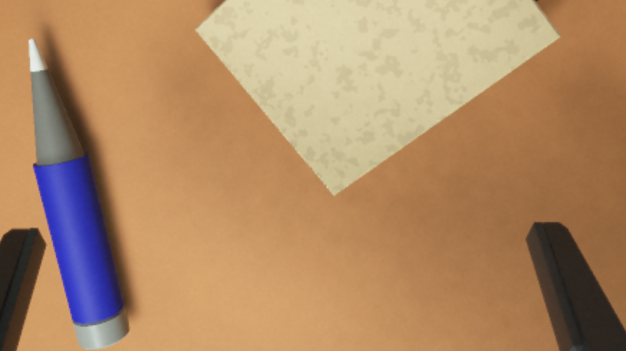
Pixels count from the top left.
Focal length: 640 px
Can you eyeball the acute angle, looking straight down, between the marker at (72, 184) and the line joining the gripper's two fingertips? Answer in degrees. 81
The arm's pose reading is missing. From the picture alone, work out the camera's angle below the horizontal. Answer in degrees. 74
